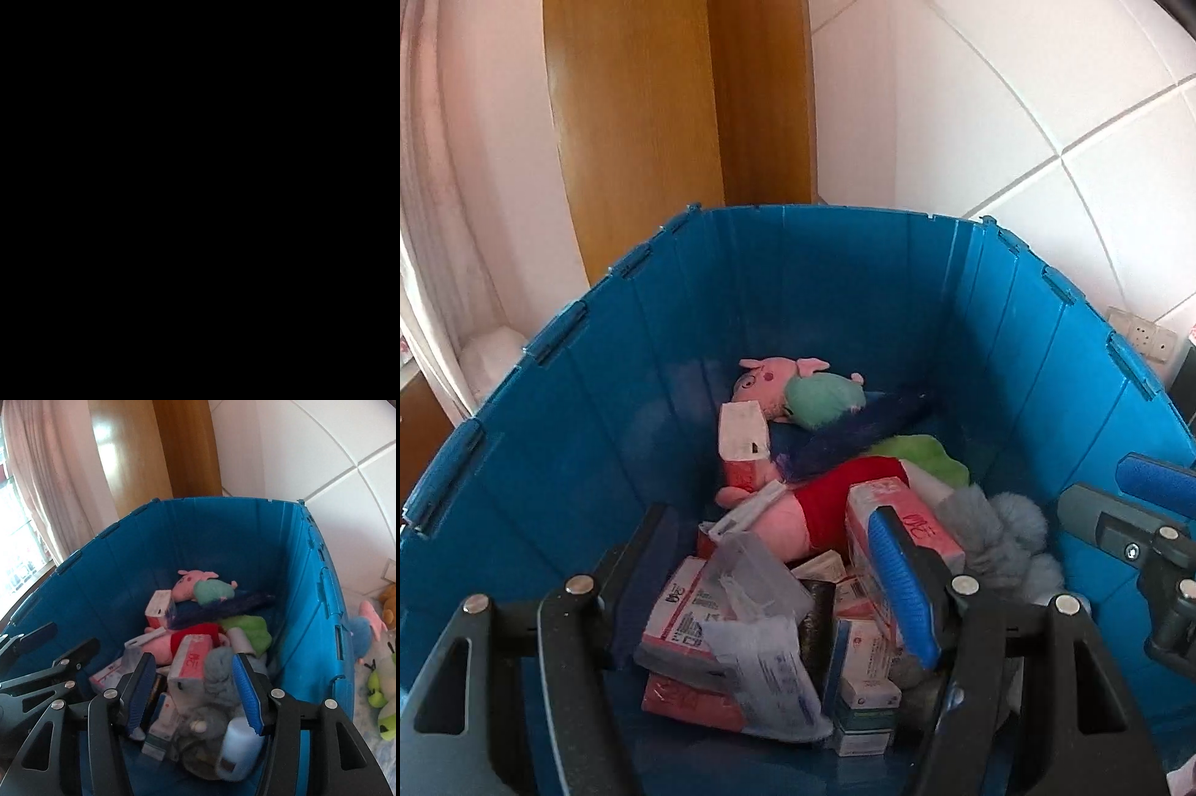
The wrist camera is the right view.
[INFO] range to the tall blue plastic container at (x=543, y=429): 18 centimetres
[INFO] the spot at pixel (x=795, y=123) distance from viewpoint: 42 centimetres
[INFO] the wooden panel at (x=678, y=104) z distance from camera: 38 centimetres
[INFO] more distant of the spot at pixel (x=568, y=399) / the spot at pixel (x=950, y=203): the spot at pixel (x=950, y=203)
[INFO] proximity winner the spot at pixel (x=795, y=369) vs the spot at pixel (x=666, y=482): the spot at pixel (x=666, y=482)
